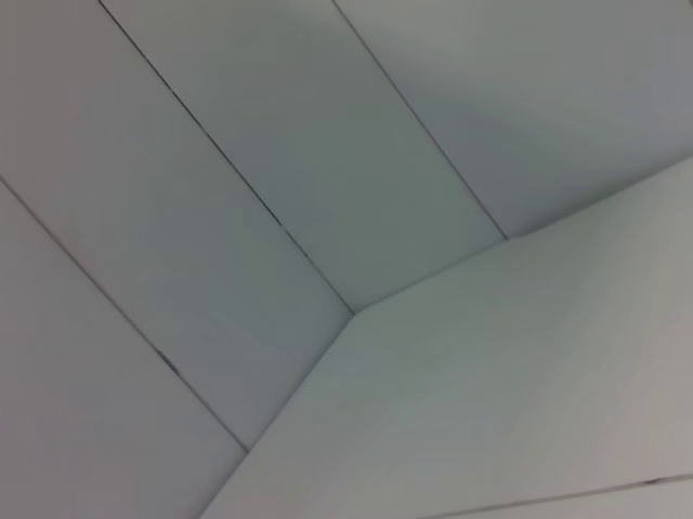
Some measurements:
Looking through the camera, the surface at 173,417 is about 0.984m away.
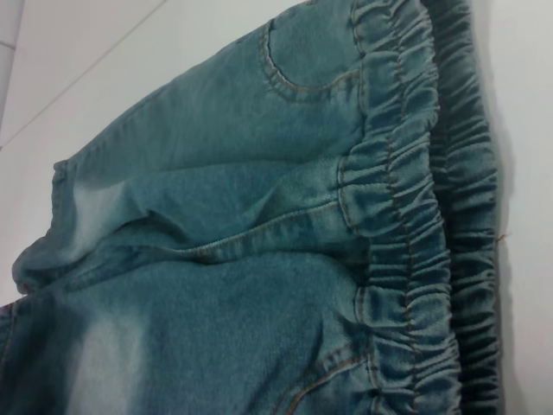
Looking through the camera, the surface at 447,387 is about 0.204m away.
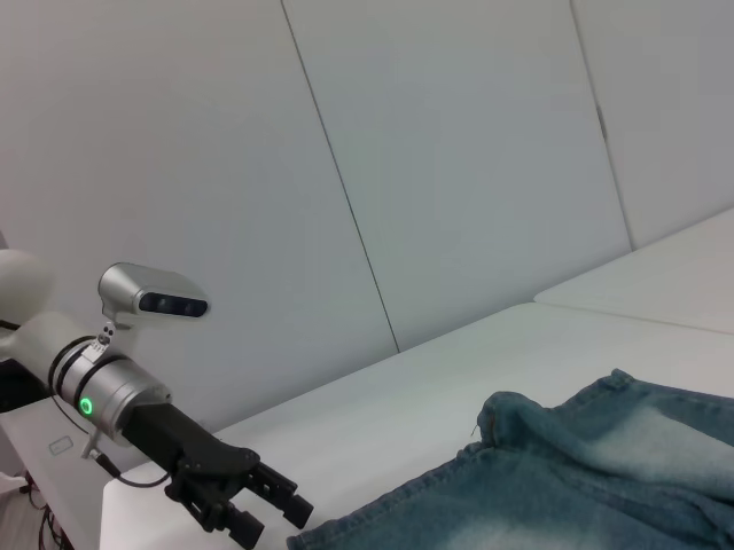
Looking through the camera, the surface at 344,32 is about 0.884m away.
